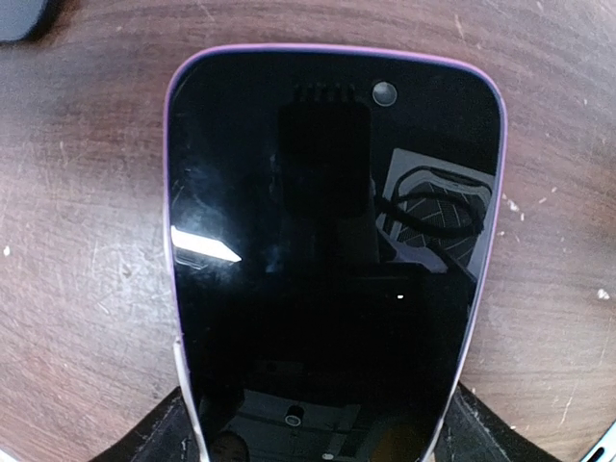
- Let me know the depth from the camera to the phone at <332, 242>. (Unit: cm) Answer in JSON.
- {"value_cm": 7.9}
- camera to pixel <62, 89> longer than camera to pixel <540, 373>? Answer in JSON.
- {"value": false}
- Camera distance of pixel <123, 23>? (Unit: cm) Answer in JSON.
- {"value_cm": 7.0}
